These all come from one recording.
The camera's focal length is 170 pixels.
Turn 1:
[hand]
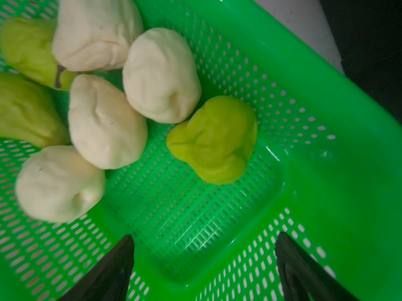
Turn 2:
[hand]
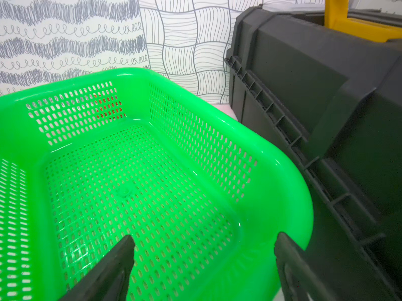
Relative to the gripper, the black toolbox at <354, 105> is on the right.
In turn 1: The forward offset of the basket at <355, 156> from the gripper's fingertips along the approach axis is 1.6 centimeters.
